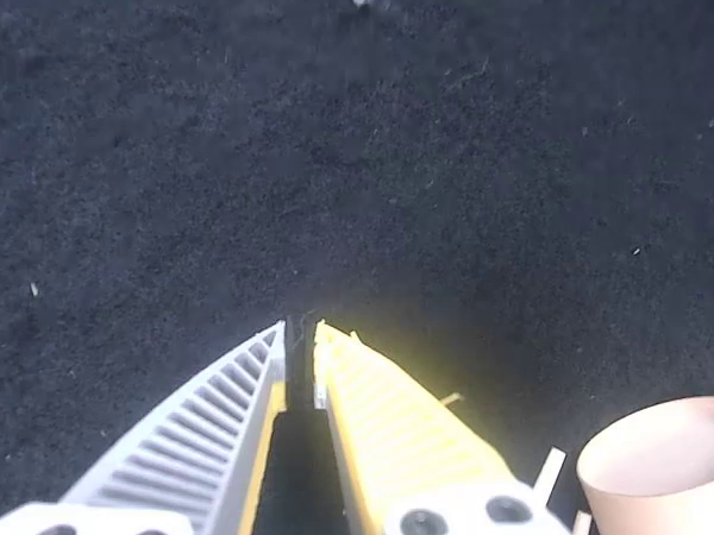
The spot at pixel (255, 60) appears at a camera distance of 15.1 cm.
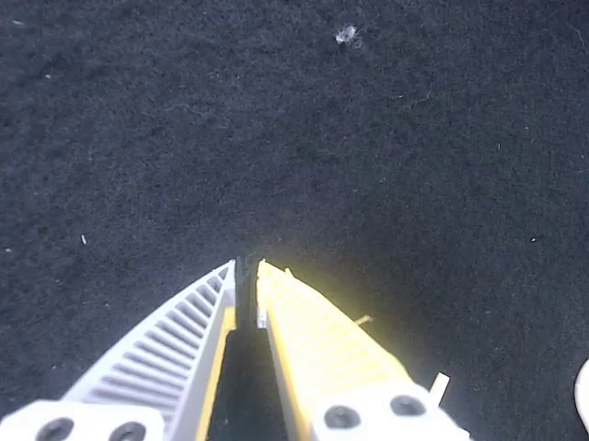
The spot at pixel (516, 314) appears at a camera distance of 18.5 cm.
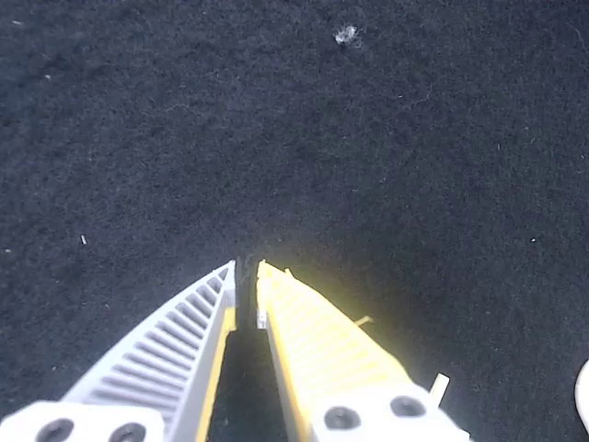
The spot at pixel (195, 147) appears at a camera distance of 14.8 cm.
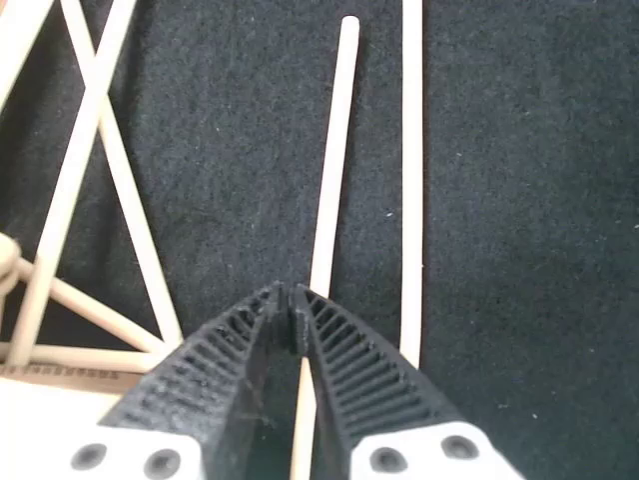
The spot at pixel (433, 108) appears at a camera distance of 16.7 cm.
